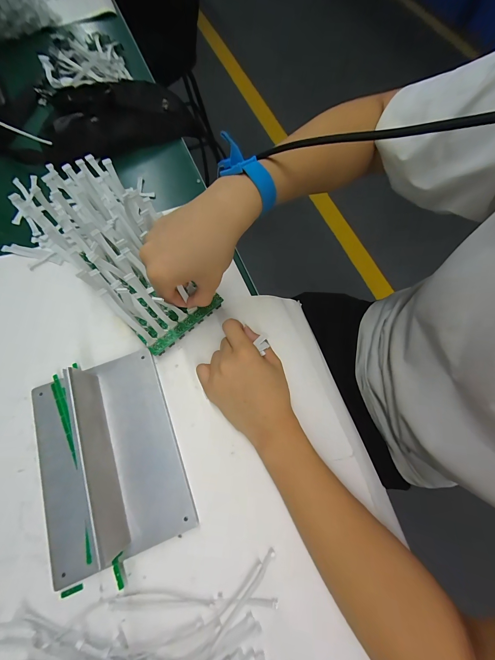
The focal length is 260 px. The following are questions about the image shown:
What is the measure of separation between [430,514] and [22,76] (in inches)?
47.12

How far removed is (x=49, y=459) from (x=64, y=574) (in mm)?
106

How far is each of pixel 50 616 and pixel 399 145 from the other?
56.4cm

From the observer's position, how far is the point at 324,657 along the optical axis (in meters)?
0.244

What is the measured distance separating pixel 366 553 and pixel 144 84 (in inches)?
29.50

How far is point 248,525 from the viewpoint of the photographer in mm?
277

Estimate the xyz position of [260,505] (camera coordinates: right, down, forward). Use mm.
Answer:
(14, 188, 283)

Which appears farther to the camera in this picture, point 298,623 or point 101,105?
point 101,105

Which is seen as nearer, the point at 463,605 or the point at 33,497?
the point at 33,497

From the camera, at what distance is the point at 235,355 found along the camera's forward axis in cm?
27.8

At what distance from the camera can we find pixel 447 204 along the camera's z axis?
28.0 centimetres

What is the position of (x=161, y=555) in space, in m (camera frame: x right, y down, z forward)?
(-0.086, 0.226, 0.264)

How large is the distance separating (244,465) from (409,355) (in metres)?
0.267

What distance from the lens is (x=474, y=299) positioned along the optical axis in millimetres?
259

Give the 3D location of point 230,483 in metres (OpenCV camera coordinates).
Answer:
(-0.019, 0.169, 0.290)

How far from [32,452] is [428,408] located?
469 mm

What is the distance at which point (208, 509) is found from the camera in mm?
280

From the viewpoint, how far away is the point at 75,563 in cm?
24.9

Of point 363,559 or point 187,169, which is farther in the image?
point 187,169

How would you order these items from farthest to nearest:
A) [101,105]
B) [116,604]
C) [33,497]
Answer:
[101,105] > [33,497] > [116,604]

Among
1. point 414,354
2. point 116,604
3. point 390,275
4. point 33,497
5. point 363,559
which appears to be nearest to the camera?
point 363,559

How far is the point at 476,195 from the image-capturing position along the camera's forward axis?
0.815 feet

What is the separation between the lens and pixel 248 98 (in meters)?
1.785
